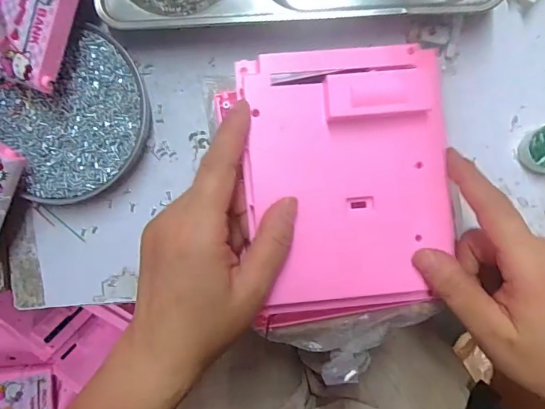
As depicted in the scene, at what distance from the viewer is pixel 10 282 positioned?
356 millimetres

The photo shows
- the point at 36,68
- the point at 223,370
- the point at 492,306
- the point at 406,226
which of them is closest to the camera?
the point at 492,306

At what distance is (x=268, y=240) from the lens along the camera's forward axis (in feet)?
0.802

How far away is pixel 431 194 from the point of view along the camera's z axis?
0.271 m

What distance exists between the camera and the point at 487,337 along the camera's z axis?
0.243 metres

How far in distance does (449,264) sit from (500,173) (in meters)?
0.119

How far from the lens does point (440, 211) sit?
27.2 centimetres

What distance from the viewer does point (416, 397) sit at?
0.407 metres

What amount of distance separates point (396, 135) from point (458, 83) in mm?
102

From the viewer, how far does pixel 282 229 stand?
0.813 ft

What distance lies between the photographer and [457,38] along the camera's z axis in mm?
328

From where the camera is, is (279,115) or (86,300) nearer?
(279,115)

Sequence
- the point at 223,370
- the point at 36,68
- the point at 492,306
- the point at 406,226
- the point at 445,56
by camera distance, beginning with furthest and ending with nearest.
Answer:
1. the point at 223,370
2. the point at 445,56
3. the point at 36,68
4. the point at 406,226
5. the point at 492,306

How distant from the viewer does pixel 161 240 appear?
0.780 ft

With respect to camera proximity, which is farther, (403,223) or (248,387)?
(248,387)

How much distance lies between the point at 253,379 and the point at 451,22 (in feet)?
1.131

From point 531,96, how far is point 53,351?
0.723 metres

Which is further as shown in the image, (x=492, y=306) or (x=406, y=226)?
(x=406, y=226)

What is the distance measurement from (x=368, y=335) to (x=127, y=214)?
208 millimetres

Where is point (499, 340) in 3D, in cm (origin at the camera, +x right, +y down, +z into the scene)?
(12.5, 7.5, 24.0)

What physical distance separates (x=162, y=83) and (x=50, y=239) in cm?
15.5

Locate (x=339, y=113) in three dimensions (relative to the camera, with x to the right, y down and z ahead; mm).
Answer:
(39, -52, 256)

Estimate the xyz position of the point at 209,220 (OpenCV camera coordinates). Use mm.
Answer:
(-33, 8, 229)
